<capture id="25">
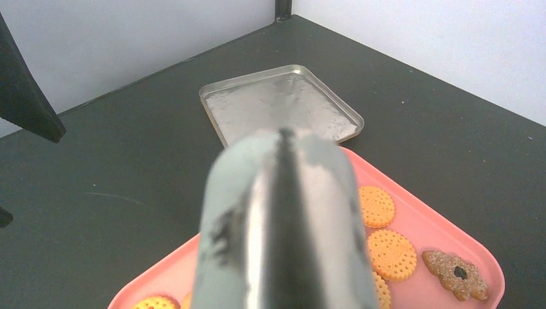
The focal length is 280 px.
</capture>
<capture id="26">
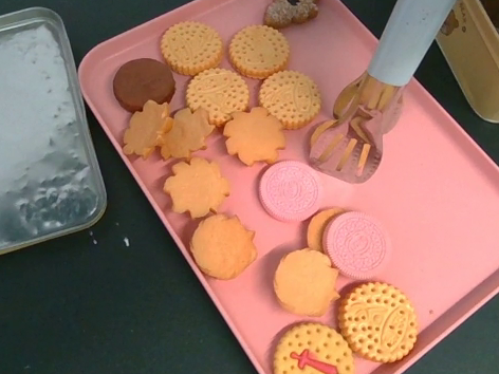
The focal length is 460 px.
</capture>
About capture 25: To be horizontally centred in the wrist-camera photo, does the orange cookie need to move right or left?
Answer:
Left
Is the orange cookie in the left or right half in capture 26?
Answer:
Right
